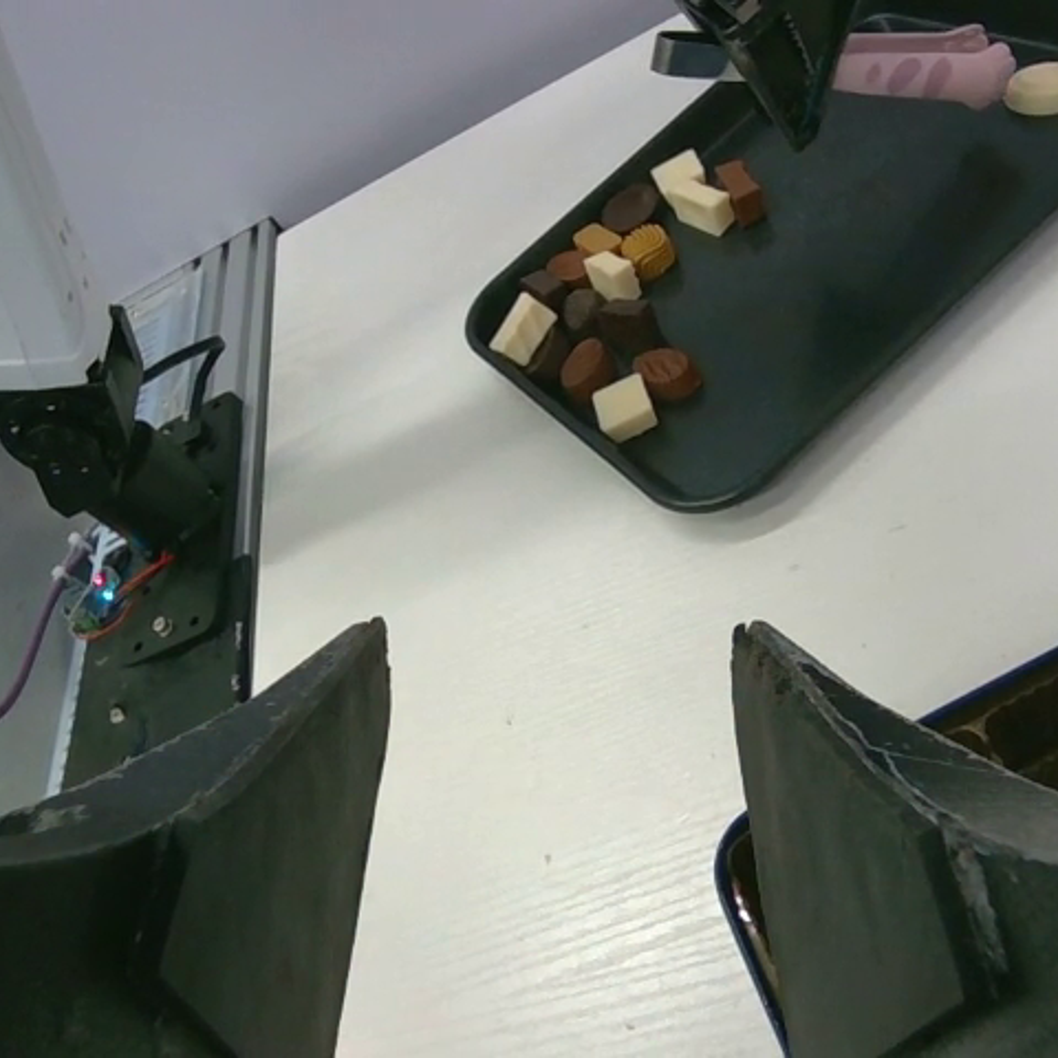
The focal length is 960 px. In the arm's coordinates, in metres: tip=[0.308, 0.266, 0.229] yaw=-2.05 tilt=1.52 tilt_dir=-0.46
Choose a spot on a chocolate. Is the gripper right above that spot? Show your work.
Chocolate: pixel (629, 210)
Going straight down, the gripper lands at: (827, 943)
Offset right in the image ~ -0.046 m
Offset up in the image ~ 0.399 m
Image right, in the arm's axes = (cos(yaw), sin(yaw)) = (cos(-2.05), sin(-2.05)) = (-0.461, -0.887)
Image up, in the arm's axes = (-sin(yaw), cos(yaw)) = (0.887, -0.461)
Move = offset right * image right + offset up * image up = -0.046 * (-0.461, -0.887) + 0.399 * (0.887, -0.461) = (0.375, -0.143) m
Goal = tip + move = (0.308, 0.266) + (0.375, -0.143) = (0.683, 0.123) m
Distance to move = sqrt(0.375**2 + (-0.143)**2) = 0.401 m
Lined up (within 0.02 m)? 0.401 >= 0.02, so no
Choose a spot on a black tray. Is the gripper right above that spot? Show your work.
Black tray: pixel (803, 298)
Going straight down, the gripper lands at: (827, 943)
Offset right in the image ~ 0.036 m, ignoring height (the point only appears left of the landing spot because of the viewpoint)
Offset up in the image ~ 0.301 m
Image right, in the arm's axes = (cos(yaw), sin(yaw)) = (cos(-2.05), sin(-2.05)) = (-0.461, -0.887)
Image up, in the arm's axes = (-sin(yaw), cos(yaw)) = (0.887, -0.461)
Move = offset right * image right + offset up * image up = 0.036 * (-0.461, -0.887) + 0.301 * (0.887, -0.461) = (0.250, -0.171) m
Goal = tip + move = (0.308, 0.266) + (0.250, -0.171) = (0.558, 0.095) m
Distance to move = sqrt(0.250**2 + (-0.171)**2) = 0.303 m
Lined up (within 0.02 m)? 0.303 >= 0.02, so no
